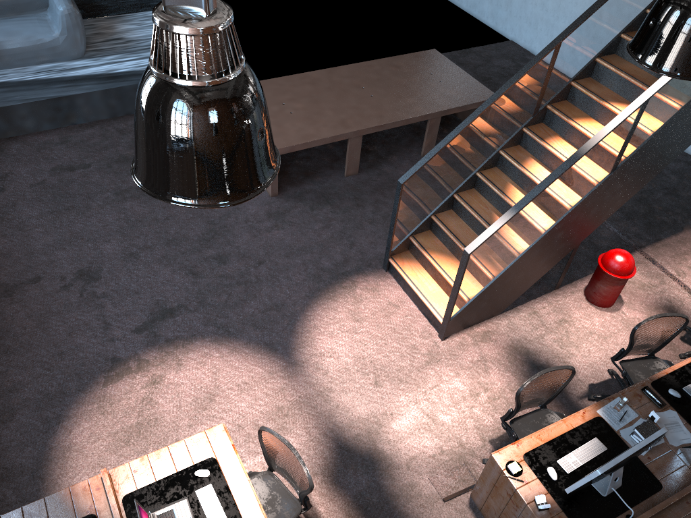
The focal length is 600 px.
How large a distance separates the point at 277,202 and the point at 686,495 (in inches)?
211

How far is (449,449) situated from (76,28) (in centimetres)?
784

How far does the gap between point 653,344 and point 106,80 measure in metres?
7.86

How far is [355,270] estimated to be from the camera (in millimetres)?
6986

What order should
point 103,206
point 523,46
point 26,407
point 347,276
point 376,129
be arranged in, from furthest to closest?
point 523,46, point 376,129, point 103,206, point 347,276, point 26,407

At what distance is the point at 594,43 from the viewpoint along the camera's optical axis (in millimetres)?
6234

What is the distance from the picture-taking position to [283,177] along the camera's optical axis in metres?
8.14

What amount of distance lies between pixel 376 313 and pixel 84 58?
6223 millimetres

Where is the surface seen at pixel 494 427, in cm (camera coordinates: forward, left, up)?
(563, -140, -159)

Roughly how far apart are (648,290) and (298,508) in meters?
5.00

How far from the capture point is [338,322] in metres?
6.40

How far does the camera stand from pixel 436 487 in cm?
514

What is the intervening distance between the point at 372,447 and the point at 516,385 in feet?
5.40

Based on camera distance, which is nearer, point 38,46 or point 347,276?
point 347,276

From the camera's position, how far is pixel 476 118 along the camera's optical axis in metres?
6.02

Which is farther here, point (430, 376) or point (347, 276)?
point (347, 276)

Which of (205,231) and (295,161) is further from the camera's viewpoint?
(295,161)

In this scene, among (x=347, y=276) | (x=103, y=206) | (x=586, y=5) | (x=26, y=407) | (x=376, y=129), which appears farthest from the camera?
(x=586, y=5)

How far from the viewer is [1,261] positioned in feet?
21.8

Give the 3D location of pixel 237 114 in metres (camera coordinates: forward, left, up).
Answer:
(1.60, 0.29, 0.38)

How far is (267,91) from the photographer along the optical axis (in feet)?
27.3

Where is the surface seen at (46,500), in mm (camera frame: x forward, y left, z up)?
(4110, 2051, -1657)

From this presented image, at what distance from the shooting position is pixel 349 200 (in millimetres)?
7900
